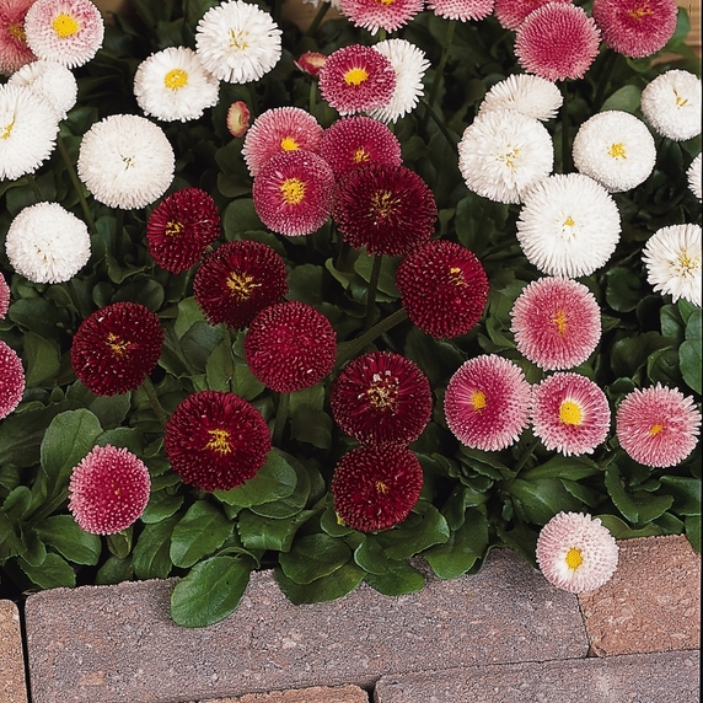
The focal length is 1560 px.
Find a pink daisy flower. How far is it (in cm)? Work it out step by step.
Position in the image: (487, 402)
Opposite edges: (483, 450), (492, 354)
Size in pixels = sqrt((492 - 483)^2 + (450 - 354)^2) = 96 px
Actual size: about 3.6 cm
Distance = focal length * actual size / size in pixels = 1560 * 3.6 / 96 = 58.5 cm
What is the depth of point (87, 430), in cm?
61.1
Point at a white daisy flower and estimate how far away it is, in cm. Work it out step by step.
Position in the image: (568, 225)
Opposite edges: (567, 277), (569, 173)
Size in pixels = sqrt((569 - 567)^2 + (277 - 173)^2) = 104 px
Actual size: about 4.0 cm
Distance = focal length * actual size / size in pixels = 1560 * 4.0 / 104 = 60.0 cm
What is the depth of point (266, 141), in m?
0.64
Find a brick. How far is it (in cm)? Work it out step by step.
Position in the image: (285, 638)
Opposite edges: (30, 658), (580, 618)
Size in pixels = sqrt((580 - 30)^2 + (658 - 618)^2) = 551 px
Actual size: about 20.9 cm
Distance = focal length * actual size / size in pixels = 1560 * 20.9 / 551 = 59.2 cm
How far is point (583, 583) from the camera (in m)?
0.58
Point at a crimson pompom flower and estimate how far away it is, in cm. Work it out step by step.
Position in the image: (216, 440)
Opposite edges: (165, 432), (269, 449)
Size in pixels = sqrt((269 - 165)^2 + (449 - 432)^2) = 105 px
Actual size: about 3.7 cm
Distance = focal length * actual size / size in pixels = 1560 * 3.7 / 105 = 55.0 cm
